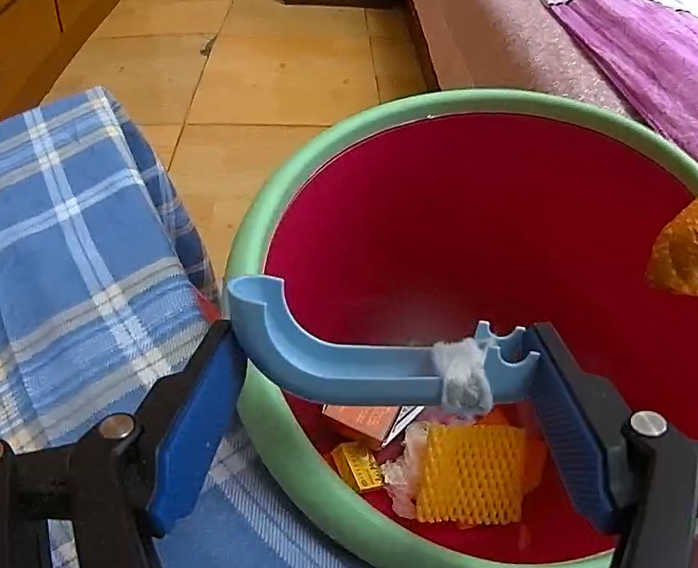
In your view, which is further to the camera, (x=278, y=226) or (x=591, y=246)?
(x=591, y=246)

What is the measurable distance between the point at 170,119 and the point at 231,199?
339mm

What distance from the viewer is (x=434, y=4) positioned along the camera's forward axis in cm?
102.1

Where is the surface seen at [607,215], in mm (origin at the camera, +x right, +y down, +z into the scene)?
(153, -36, 258)

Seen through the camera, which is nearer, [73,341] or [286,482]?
[286,482]

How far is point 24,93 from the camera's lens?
1000 mm

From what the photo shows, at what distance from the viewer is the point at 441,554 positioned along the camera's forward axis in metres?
0.126

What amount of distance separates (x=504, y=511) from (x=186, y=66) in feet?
4.530

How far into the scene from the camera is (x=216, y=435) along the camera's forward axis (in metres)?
0.101

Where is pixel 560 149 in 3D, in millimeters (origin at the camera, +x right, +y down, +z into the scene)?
(120, -74, 251)

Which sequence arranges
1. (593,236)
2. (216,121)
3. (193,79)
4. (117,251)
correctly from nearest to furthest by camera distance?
(117,251)
(593,236)
(216,121)
(193,79)

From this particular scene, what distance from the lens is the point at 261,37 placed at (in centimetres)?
139.1

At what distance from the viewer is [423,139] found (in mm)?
249

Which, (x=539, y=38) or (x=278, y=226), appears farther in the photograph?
(x=539, y=38)

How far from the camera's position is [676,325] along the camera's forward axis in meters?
0.227

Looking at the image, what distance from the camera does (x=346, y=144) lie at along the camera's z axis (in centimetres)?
22.4

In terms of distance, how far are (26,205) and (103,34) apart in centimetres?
155.1

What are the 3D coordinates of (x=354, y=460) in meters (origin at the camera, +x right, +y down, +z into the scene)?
(0.002, 0.134, 0.351)

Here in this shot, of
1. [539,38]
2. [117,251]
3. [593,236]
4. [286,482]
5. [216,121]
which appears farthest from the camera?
[216,121]

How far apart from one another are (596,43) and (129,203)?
631mm

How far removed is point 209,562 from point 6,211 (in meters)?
0.201

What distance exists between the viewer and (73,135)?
9.95 inches

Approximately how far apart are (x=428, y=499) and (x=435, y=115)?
10.20 inches
